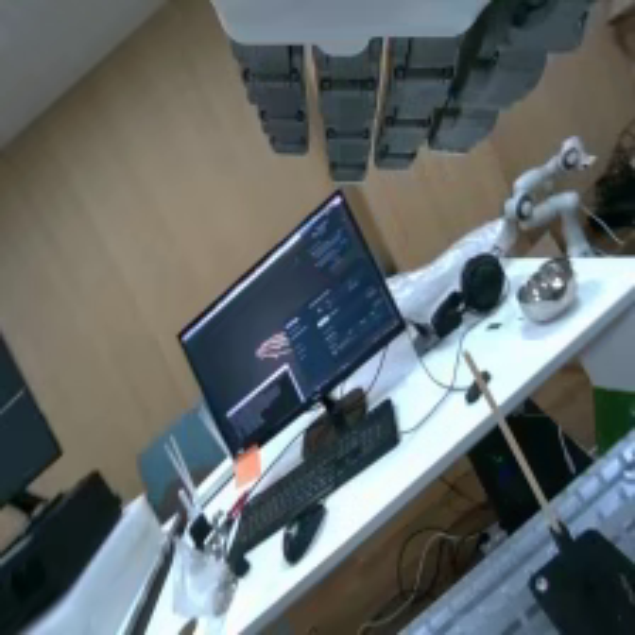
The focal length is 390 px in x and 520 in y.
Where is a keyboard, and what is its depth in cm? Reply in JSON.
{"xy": [375, 435], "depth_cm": 86.9}
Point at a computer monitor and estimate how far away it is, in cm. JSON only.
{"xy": [318, 304], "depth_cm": 104.5}
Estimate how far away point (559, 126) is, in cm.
279.0
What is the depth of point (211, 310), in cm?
108.3
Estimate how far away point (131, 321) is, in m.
2.842
